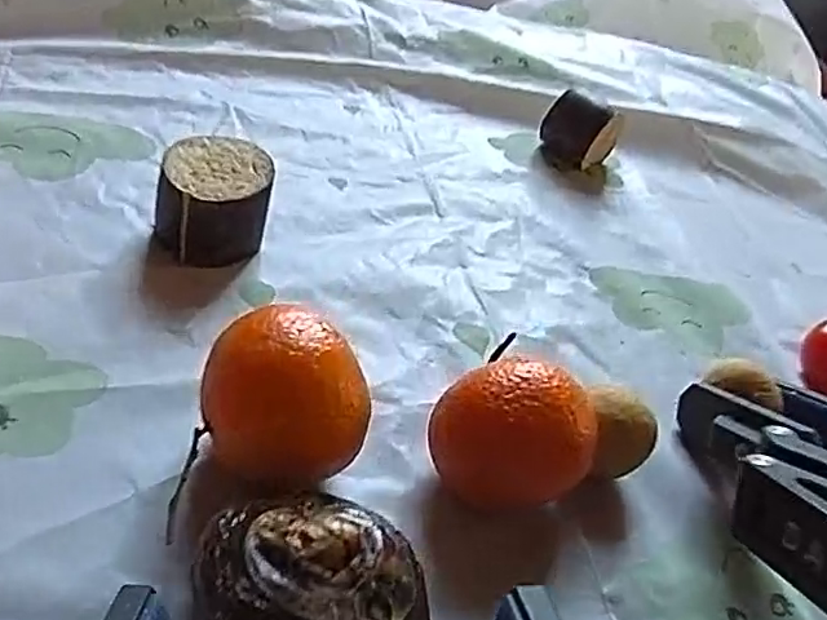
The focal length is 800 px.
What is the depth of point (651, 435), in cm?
19.4
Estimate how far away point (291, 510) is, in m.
0.151
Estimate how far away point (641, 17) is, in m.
0.616
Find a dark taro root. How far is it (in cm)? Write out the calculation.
Pixel: (308, 588)
Edge pixels: (195, 619), (424, 586)
Apparent span = √((424 - 195)² + (619 - 586)²) = 231 px
True span ≈ 4.3 cm
Distance from the camera = focal length × true span / apparent span = 800 × 4.3 / 231 = 14.9 cm
